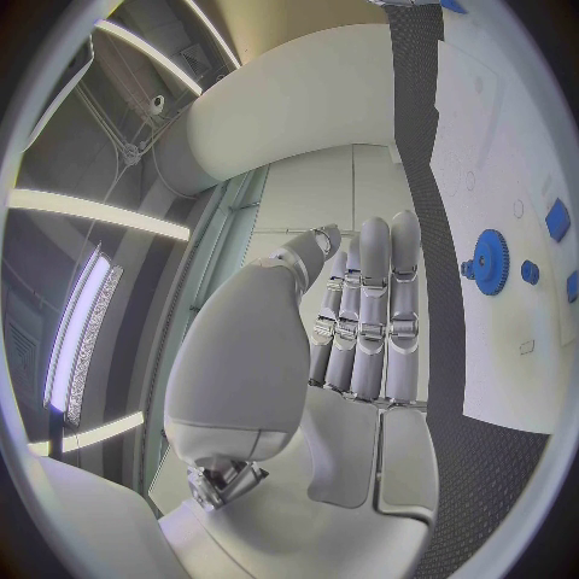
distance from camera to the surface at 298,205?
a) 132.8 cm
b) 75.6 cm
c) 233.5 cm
a)
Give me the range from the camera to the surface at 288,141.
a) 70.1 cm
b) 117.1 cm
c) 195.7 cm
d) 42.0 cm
b)
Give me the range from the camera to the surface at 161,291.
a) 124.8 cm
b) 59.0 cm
a)
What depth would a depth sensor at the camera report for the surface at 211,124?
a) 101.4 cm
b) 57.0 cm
a)
